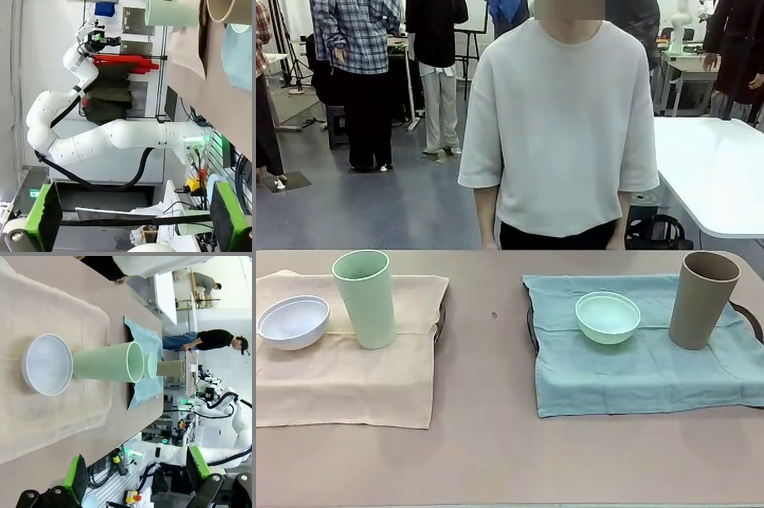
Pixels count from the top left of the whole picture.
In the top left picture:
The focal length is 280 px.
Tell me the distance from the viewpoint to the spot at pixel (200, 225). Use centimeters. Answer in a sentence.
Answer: From the viewpoint of this photo, the spot at pixel (200, 225) is 84.9cm away.
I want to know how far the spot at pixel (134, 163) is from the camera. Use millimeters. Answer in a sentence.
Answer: In camera coordinates, the spot at pixel (134, 163) has a depth of 4709mm.
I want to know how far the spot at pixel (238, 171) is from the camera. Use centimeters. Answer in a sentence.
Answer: In camera coordinates, the spot at pixel (238, 171) has a depth of 81.7cm.
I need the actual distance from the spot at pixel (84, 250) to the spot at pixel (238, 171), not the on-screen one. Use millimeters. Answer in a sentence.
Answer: The segment joining the spot at pixel (84, 250) and the spot at pixel (238, 171) has a length of 3482mm.
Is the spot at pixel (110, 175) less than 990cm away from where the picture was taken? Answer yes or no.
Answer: Yes.
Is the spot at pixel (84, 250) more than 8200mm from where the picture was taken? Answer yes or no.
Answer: No.
